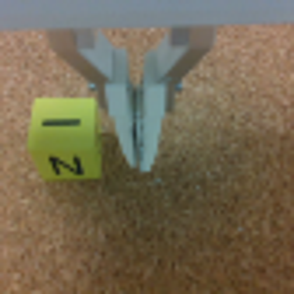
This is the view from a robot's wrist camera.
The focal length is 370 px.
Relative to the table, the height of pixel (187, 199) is zero centimetres.
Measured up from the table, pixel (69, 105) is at four centimetres.
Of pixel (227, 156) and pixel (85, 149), pixel (85, 149) is higher.
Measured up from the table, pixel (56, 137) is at four centimetres.
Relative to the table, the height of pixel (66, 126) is four centimetres.
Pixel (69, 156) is three centimetres above the table.
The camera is twenty centimetres above the table.
